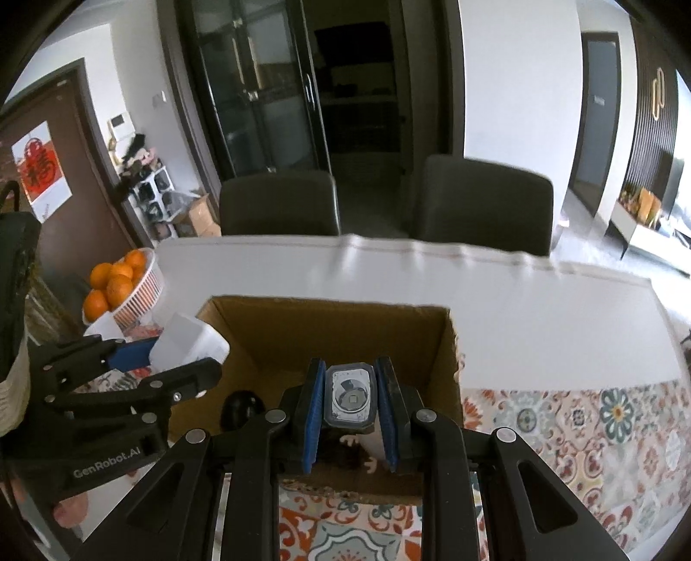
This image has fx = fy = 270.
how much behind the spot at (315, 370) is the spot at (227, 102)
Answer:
Approximately 103.9 centimetres
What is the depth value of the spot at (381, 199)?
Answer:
Approximately 209.9 centimetres
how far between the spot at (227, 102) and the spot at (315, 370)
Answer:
Approximately 173.5 centimetres
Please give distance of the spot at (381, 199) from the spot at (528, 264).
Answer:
Approximately 182.2 centimetres
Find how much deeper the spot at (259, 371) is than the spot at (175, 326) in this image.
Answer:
Approximately 20.2 centimetres
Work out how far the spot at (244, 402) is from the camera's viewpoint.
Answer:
Approximately 27.0 centimetres
